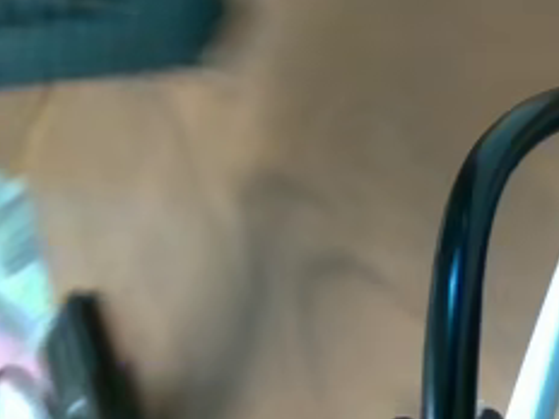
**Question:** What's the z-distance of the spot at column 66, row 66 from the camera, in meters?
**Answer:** about 0.119 meters

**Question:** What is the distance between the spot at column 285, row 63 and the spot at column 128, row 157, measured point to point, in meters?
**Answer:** about 0.222 meters

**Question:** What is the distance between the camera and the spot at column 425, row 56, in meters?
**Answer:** about 0.366 meters

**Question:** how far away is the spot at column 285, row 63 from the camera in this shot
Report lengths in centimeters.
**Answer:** about 48.1 centimeters

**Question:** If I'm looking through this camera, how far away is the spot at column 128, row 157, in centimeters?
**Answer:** about 66.1 centimeters

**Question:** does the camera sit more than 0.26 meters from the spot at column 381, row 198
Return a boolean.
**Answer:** true

